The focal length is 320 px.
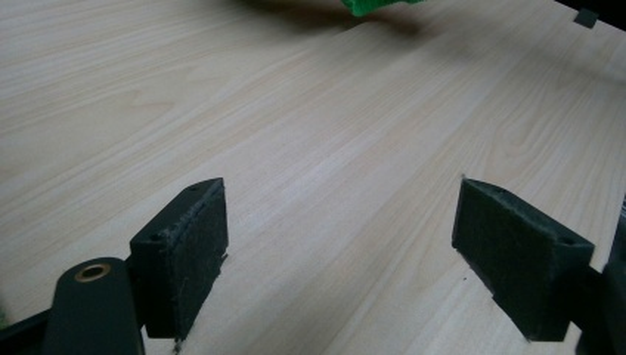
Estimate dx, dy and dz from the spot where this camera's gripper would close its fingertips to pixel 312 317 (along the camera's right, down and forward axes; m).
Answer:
(-0.010, 0.050, 0.019)

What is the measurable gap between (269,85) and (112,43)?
11.0cm

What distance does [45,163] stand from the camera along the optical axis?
0.154 m

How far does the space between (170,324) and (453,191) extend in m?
0.164

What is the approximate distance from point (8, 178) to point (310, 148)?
0.146m

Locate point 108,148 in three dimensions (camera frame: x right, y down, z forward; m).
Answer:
(-0.106, -0.015, 0.165)

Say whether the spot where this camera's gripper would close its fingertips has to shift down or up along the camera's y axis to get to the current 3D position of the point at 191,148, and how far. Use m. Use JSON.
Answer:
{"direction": "up", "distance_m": 0.023}

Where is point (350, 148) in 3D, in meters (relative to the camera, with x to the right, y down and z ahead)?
(0.022, -0.017, 0.192)

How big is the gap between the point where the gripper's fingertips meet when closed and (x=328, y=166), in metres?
0.069

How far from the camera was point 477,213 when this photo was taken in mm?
87

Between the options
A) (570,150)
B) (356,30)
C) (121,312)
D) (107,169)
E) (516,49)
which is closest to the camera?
(121,312)

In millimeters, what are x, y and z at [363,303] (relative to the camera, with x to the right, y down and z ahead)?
(22, 55, 139)

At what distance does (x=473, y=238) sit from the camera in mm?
89

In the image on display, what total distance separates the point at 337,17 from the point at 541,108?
182mm

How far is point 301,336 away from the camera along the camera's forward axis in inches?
5.02

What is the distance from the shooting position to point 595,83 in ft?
0.930

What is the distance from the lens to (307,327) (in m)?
0.130

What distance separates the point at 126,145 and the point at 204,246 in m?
0.121

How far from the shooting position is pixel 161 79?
0.202 metres

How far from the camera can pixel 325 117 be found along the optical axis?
0.671 ft

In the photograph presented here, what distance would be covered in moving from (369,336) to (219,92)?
161mm

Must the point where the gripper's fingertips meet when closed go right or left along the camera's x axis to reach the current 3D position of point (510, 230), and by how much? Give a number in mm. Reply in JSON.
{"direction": "right", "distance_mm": 37}

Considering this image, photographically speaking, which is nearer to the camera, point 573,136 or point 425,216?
point 425,216

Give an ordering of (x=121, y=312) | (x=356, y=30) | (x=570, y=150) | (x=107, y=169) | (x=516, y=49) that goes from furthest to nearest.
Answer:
1. (x=516, y=49)
2. (x=356, y=30)
3. (x=570, y=150)
4. (x=107, y=169)
5. (x=121, y=312)

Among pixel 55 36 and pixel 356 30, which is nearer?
pixel 55 36

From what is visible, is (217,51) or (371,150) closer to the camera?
(371,150)

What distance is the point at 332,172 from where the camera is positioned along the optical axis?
0.587 ft
